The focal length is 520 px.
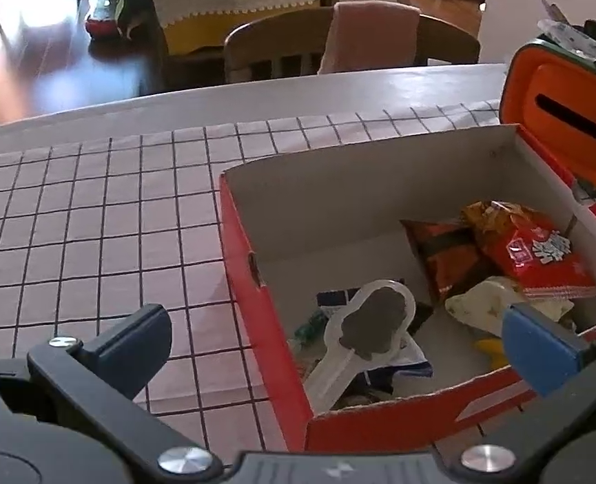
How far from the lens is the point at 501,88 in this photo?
27.21 inches

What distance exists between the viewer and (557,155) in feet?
1.753

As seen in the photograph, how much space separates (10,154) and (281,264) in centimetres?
37.2

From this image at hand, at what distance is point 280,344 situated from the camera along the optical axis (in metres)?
0.273

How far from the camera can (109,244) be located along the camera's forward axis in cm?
46.3

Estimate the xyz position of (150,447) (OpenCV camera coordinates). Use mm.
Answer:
(-21, 29, 66)

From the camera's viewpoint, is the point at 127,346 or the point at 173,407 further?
the point at 173,407

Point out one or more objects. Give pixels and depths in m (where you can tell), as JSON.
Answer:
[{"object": "orange holder", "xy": [585, 123], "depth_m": 0.487}, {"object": "red box", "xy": [268, 278]}, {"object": "checked tablecloth", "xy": [13, 223], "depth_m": 0.473}]

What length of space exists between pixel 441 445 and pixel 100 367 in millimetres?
297

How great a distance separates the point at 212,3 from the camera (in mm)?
1757

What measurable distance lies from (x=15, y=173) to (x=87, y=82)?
6.286 ft

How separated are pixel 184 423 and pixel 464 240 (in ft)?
0.837

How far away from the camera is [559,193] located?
39.3cm

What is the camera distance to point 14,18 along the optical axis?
278.3 cm

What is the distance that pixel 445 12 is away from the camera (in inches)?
114.44

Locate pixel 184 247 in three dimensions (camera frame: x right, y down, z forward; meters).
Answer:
(-0.104, 0.006, 0.464)

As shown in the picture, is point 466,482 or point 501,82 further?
point 501,82

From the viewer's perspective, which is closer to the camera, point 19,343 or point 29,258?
point 19,343
